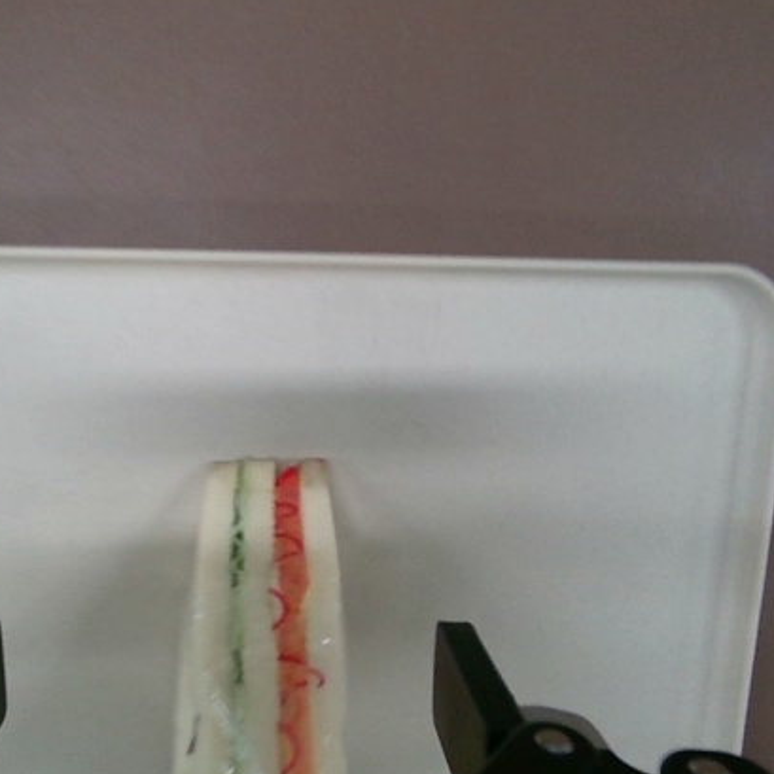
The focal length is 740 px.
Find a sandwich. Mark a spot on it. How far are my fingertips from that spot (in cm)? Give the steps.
Where the fingertips would meet: pixel (225, 633), depth: about 16.3 cm
Sandwich: pixel (260, 663), depth: about 22.4 cm
Forward = object depth - fingertip depth = 22.4 - 16.3 = 6.1 cm
Right of the fingertips: about 0.6 cm
Down from the fingertips: about 2.9 cm
Straight-line distance = sqrt(forward^2 + right^2 + down^2) = sqrt(6.1^2 + 0.6^2 + 2.9^2) = 6.8 cm
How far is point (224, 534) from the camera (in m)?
0.262
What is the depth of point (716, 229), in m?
0.295
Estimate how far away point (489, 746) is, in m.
0.112
